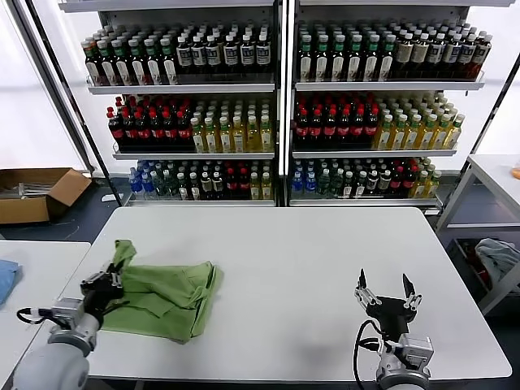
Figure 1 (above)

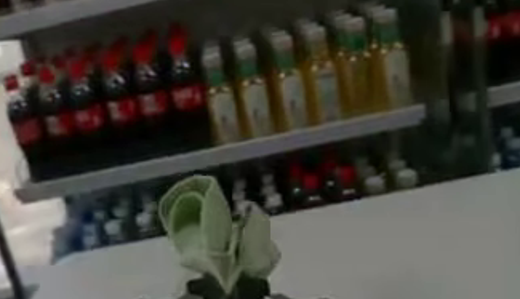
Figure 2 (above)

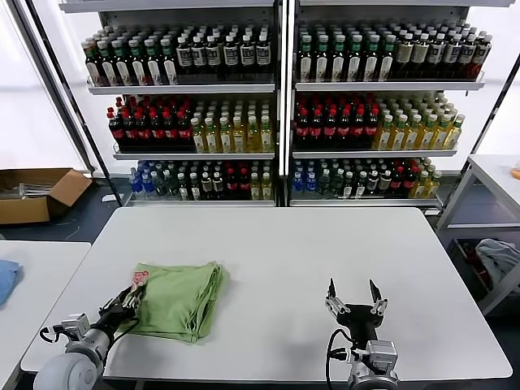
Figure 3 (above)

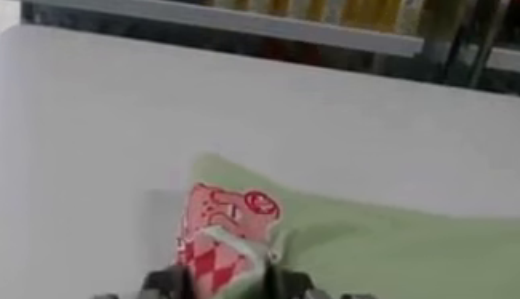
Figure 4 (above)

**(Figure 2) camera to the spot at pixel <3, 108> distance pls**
Around 169.3 cm

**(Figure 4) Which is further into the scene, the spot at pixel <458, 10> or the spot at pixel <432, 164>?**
The spot at pixel <458, 10>

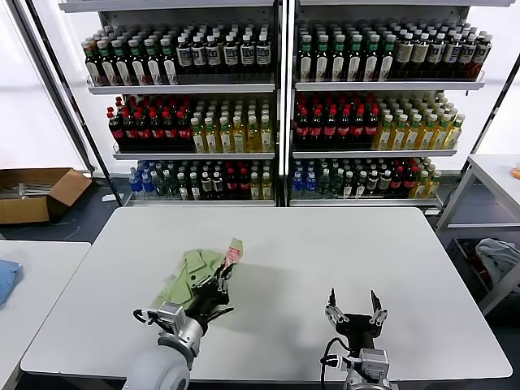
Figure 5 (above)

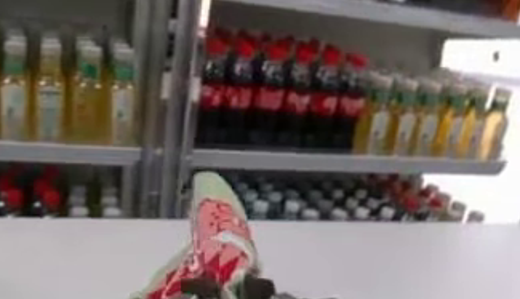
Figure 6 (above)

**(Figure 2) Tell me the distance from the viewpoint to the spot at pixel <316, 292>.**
Around 45.8 cm

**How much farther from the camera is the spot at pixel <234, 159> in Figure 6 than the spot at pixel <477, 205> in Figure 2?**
61.7 cm

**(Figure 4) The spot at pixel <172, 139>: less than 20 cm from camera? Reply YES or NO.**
NO

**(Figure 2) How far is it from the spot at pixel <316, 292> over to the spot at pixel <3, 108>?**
Around 155.7 cm

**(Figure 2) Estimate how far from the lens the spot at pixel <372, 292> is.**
Around 44.7 cm

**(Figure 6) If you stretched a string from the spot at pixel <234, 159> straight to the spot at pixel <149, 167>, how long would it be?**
Around 20.2 cm

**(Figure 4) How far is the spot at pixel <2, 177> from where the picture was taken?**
Around 28.0 cm

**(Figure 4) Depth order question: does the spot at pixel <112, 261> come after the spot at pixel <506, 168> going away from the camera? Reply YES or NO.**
NO

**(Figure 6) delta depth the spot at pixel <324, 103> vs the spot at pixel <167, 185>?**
Around 22.5 cm

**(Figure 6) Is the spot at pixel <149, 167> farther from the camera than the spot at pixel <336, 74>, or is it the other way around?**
The spot at pixel <336, 74>

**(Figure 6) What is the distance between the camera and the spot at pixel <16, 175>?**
Around 112.9 cm

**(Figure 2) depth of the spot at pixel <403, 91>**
Around 112.9 cm

